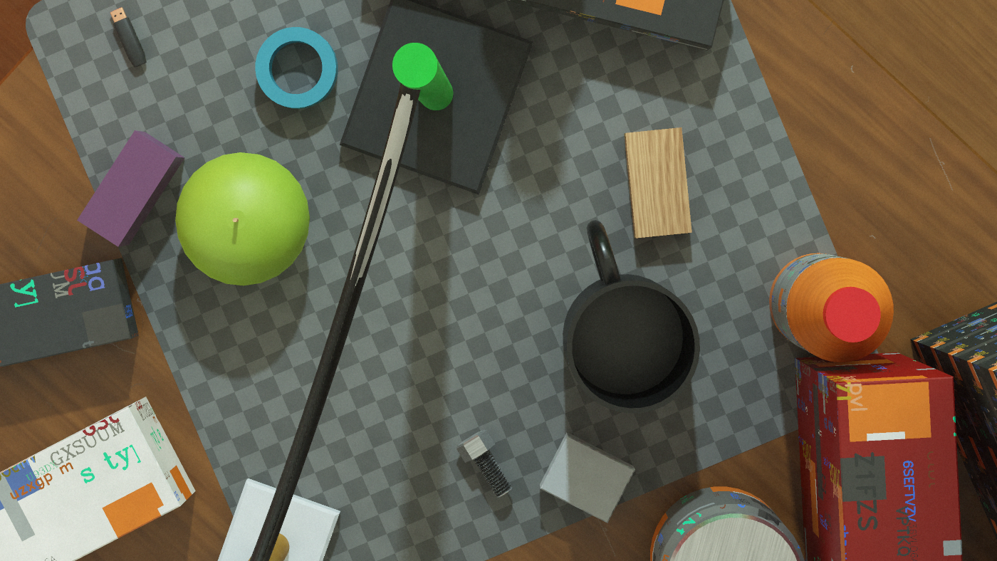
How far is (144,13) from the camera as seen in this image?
62.59 inches

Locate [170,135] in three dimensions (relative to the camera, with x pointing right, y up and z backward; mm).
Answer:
(-199, 88, -1593)

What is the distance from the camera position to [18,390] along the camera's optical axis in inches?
62.94

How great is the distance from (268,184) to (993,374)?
0.446m

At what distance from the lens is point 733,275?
1.595 m

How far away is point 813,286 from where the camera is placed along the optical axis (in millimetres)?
1468

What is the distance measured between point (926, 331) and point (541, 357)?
0.235 meters

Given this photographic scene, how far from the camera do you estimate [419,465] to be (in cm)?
160.0

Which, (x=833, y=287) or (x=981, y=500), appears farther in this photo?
(x=981, y=500)

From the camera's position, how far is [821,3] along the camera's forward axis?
2501 mm

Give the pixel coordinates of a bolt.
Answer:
[484, 460]

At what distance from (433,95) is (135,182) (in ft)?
0.926

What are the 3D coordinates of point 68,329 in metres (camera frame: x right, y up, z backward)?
(-0.256, -0.029, -1.561)

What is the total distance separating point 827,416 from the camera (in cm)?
144.6

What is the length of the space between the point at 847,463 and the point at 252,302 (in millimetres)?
399

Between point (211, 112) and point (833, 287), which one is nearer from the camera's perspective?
point (833, 287)

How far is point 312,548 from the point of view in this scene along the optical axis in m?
1.587

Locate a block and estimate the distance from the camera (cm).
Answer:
(658, 182), 157.5 cm

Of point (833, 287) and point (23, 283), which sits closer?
point (833, 287)
